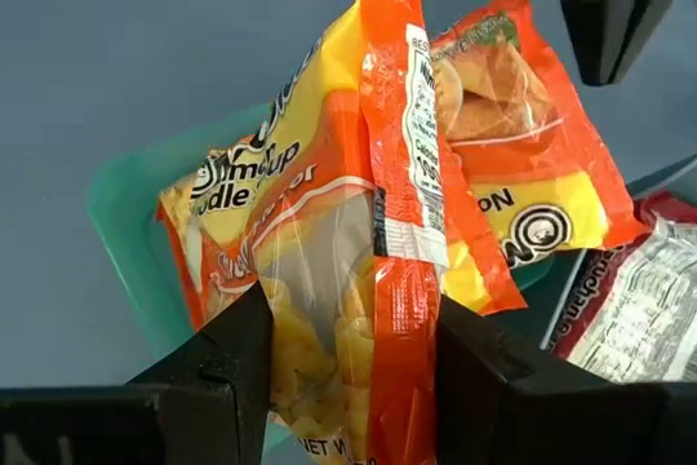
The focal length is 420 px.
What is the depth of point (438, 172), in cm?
9.3
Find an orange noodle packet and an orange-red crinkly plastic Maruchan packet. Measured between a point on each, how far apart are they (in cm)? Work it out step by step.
Orange noodle packet: pixel (306, 212), depth: about 8.8 cm
Orange-red crinkly plastic Maruchan packet: pixel (545, 180), depth: about 17.4 cm
Gap in the image plane: about 10.1 cm
Depth gap = 17.4 - 8.8 = 8.6 cm
Distance = sqrt(gap in the image plane^2 + depth gap^2) = sqrt(10.1^2 + 8.6^2) = 13.3 cm
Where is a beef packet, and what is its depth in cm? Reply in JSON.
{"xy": [639, 330], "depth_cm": 22.8}
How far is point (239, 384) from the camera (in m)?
0.06
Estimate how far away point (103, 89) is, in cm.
23.1
